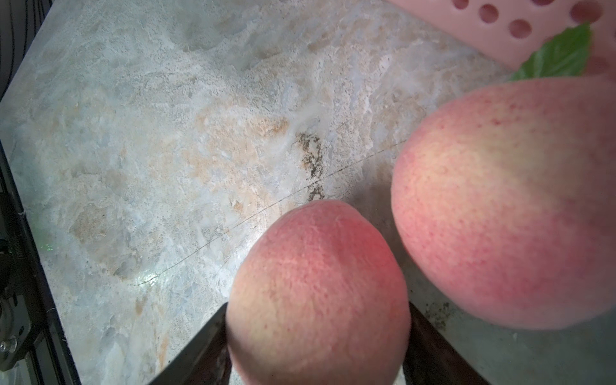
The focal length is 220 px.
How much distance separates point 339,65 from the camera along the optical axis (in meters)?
0.146

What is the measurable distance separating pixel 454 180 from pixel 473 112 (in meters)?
0.020

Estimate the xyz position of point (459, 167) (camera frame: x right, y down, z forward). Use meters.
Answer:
(0.043, -0.006, 0.063)

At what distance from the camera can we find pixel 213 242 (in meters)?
0.163

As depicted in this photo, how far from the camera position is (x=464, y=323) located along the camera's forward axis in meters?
0.104

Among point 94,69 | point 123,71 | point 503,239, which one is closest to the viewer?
point 503,239

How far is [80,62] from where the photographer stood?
10.43 inches

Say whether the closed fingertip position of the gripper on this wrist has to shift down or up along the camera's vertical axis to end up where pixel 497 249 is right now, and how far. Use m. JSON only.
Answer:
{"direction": "up", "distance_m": 0.036}

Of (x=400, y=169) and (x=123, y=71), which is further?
(x=123, y=71)

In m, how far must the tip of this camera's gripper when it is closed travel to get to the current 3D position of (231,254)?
0.085

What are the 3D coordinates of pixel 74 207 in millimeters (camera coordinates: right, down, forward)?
(-255, 17, 231)

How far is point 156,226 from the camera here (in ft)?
0.610

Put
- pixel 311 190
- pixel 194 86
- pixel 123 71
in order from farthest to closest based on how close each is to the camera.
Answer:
pixel 123 71
pixel 194 86
pixel 311 190

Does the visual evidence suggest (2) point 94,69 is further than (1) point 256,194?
Yes

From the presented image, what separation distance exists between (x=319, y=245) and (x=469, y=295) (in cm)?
5.0

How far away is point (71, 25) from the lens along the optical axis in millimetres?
285

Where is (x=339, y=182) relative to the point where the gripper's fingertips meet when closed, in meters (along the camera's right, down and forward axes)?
(0.017, -0.056, 0.039)

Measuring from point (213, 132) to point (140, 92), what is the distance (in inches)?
4.38

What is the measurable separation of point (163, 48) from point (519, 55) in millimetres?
279

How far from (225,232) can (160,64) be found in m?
0.176

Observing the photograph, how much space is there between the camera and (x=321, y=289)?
70 millimetres

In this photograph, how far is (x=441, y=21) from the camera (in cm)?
11.9

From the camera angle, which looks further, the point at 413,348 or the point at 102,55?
the point at 102,55

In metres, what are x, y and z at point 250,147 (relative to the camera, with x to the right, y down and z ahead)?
(-0.046, -0.030, 0.162)

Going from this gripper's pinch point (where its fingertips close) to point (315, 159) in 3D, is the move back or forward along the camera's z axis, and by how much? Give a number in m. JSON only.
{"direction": "forward", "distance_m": 0.048}

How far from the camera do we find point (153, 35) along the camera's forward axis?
223mm

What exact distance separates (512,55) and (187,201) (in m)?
0.223
